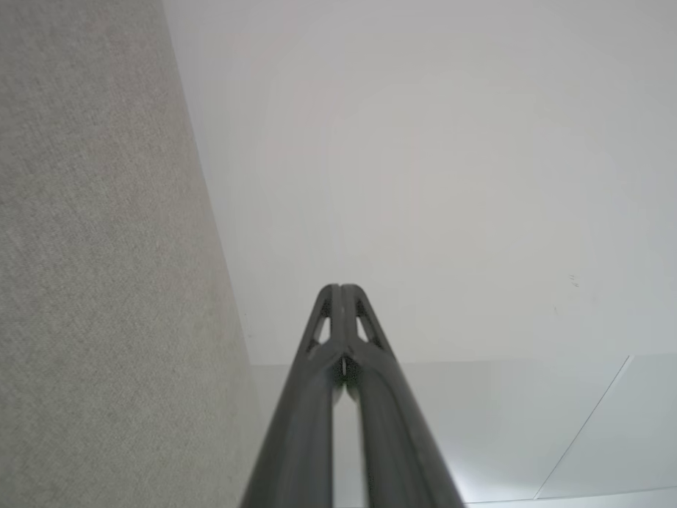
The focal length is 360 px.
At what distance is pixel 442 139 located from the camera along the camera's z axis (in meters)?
0.483

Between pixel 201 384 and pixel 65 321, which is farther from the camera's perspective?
pixel 201 384

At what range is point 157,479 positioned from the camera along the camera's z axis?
277 millimetres

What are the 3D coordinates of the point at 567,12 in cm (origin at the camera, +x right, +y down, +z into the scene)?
(25.2, -26.6, 37.8)

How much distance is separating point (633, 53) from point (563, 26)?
88 millimetres

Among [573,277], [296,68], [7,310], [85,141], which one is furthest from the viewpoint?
[573,277]

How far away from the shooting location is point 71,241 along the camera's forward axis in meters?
0.190

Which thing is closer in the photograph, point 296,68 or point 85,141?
point 85,141

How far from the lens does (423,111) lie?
465 mm

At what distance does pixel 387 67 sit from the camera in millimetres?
439

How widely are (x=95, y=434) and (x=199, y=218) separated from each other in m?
0.211

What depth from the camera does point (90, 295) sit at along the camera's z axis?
20.3 cm

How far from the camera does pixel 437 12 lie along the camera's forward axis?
1.315ft

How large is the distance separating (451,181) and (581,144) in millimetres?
167

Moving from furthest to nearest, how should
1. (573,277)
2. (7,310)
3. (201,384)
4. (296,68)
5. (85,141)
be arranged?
1. (573,277)
2. (296,68)
3. (201,384)
4. (85,141)
5. (7,310)

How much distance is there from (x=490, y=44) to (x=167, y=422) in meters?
0.503

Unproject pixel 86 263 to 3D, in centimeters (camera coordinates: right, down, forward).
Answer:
(-13.9, 0.5, 20.1)

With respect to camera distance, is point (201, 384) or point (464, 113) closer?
point (201, 384)

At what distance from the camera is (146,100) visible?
0.269 meters

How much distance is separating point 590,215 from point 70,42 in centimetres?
60.2

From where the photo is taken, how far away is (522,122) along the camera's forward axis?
452mm

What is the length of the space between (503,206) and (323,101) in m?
0.297

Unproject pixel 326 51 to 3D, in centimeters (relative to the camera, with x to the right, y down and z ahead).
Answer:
(-1.5, -25.0, 43.6)
